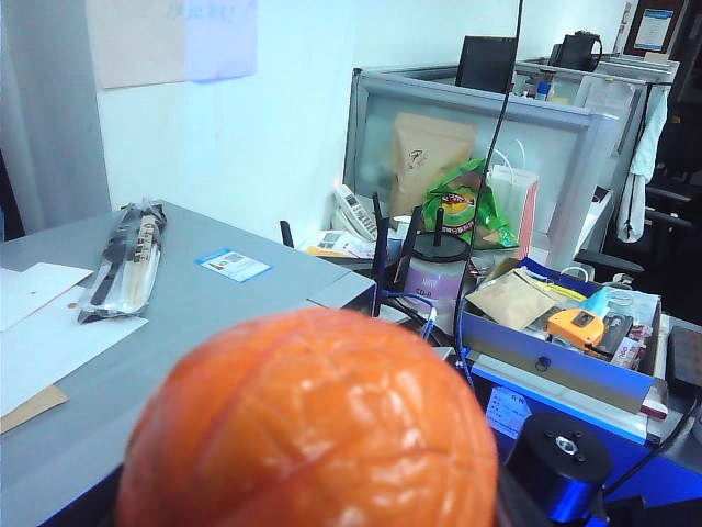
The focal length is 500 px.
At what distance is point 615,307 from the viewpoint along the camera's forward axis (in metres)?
0.91

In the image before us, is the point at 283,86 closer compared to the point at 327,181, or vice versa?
the point at 283,86

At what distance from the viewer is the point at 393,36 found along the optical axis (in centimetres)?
149.3

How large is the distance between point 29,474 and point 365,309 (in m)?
0.30

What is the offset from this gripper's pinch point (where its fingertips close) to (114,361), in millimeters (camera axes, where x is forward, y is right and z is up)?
(249, -160, -29)

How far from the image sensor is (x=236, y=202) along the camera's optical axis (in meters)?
0.91

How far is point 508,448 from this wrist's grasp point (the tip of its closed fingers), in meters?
0.83

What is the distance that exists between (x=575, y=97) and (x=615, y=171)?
0.36 meters

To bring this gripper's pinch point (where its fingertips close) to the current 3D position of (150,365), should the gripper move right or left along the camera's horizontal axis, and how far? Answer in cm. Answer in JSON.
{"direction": "left", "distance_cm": 13.5}

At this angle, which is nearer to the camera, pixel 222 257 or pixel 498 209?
pixel 222 257

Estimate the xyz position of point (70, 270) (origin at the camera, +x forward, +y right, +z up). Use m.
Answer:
(0.439, -0.254, -0.005)

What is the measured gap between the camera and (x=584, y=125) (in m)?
1.03

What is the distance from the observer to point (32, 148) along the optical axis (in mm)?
754

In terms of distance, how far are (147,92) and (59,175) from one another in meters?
0.19

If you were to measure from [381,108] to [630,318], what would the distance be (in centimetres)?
76.9

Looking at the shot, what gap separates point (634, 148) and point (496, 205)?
1448 millimetres

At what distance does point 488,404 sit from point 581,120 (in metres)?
0.61

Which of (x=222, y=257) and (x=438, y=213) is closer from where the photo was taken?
(x=222, y=257)

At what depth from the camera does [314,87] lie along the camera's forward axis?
1.00 m

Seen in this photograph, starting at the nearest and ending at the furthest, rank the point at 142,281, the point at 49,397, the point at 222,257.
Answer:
the point at 49,397, the point at 142,281, the point at 222,257

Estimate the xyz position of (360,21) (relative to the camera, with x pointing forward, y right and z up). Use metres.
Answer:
(1.054, 0.000, 0.512)

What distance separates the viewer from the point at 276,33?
0.86 metres

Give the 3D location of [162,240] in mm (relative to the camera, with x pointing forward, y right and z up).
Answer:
(520, -206, 25)

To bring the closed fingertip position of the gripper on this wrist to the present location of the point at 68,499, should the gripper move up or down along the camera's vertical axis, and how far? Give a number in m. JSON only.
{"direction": "down", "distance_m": 0.080}

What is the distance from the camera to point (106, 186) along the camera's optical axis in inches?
26.91

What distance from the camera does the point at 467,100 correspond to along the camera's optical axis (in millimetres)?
1146

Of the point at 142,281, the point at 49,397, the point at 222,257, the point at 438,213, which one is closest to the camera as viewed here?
the point at 49,397
